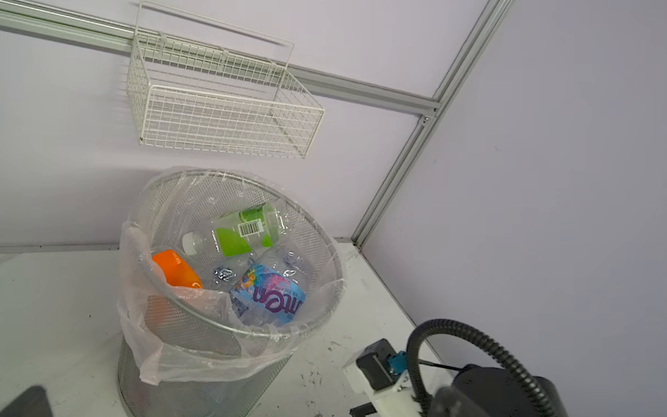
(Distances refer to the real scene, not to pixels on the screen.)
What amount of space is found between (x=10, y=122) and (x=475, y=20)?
89.9 centimetres

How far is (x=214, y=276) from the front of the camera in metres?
0.486

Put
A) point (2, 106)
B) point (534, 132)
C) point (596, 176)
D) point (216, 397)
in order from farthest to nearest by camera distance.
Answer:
point (534, 132) > point (596, 176) > point (2, 106) > point (216, 397)

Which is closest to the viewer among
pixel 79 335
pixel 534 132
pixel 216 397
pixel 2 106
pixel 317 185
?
pixel 216 397

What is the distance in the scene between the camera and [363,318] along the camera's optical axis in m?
0.874

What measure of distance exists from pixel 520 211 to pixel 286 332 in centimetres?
64.0

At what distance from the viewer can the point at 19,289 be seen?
51.6 cm

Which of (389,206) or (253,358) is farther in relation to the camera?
(389,206)

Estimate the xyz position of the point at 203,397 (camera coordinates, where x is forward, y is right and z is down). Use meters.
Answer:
(0.417, -0.151, 0.205)

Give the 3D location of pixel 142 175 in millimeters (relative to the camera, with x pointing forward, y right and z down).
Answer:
(646, -360, -58)

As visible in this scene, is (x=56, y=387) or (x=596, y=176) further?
(x=596, y=176)

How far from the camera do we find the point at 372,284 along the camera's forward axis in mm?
987

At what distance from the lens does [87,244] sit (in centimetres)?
66.2

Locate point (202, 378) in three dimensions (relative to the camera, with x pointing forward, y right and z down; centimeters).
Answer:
(35.3, -12.9, 15.6)

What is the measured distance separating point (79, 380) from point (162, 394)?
0.171m

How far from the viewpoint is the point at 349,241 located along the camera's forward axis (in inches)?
44.33

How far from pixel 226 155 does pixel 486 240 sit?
574mm

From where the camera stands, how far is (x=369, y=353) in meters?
0.377

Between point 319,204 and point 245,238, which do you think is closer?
point 245,238

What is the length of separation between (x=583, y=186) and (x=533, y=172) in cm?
8.1

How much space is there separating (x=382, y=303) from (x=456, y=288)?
0.163 meters

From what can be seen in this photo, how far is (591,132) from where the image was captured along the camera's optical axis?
0.766m

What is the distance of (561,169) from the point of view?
799 mm
